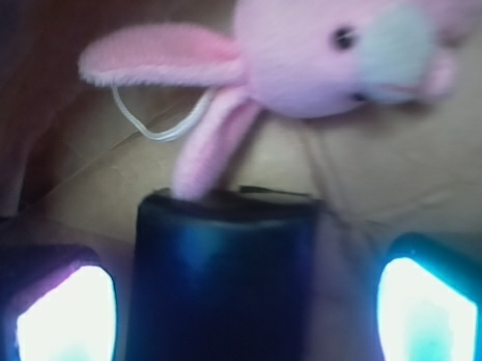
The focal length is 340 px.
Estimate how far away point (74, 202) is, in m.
0.105
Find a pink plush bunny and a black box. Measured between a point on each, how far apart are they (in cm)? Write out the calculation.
Pink plush bunny: pixel (351, 30), depth ≈ 6.0 cm
Black box: pixel (219, 294), depth ≈ 7.2 cm
Gap in the image plane ≈ 5.7 cm
Depth gap = 7.2 - 6.0 = 1.2 cm
Straight-line distance = √(gap in the image plane² + depth gap²) = √(5.7² + 1.2²) = 5.8 cm
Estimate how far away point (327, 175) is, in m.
0.092
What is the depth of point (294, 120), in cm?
9.3
